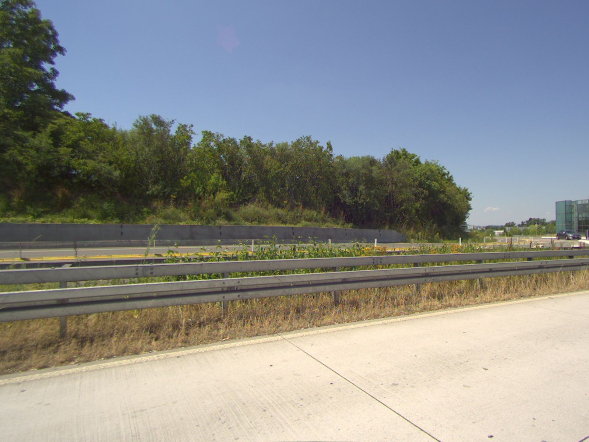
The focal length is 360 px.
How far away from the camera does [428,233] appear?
34787 millimetres

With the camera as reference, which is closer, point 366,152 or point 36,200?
point 36,200

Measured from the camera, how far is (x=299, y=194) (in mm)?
28057

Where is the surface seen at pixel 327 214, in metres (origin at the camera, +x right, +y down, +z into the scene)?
(2.64, -0.53, 28.73)

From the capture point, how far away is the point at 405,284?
777cm

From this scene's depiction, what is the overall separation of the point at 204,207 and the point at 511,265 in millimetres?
17348

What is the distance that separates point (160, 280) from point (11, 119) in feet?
65.3

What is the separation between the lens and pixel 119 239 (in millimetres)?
18572

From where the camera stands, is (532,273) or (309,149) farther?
(309,149)

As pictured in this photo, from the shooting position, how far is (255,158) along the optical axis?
85.2 feet

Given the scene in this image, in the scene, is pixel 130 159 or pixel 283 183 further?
pixel 283 183

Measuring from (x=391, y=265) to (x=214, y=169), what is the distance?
21.3 meters

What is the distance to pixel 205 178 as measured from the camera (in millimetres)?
23630

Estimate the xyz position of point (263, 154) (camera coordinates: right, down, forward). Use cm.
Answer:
(-243, -515, 2952)

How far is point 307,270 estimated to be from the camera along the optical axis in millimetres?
7139

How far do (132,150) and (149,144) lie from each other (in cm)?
182

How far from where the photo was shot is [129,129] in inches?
916

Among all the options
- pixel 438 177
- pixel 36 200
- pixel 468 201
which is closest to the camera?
pixel 36 200

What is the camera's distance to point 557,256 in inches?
410

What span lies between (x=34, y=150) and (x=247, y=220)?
11109mm

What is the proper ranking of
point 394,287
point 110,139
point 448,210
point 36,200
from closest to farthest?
point 394,287, point 36,200, point 110,139, point 448,210

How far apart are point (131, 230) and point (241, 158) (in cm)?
977

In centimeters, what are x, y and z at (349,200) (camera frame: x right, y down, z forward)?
(440, -151, 2829)
